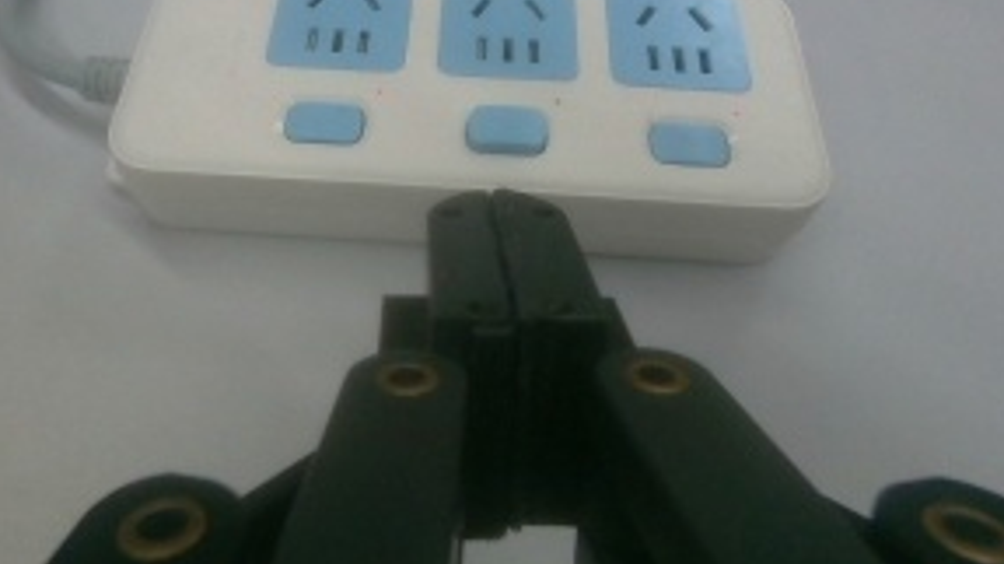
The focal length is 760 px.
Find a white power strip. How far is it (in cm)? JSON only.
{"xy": [348, 89], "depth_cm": 18.2}
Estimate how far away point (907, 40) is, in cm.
23.3
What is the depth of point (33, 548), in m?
0.157
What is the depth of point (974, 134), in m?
0.214
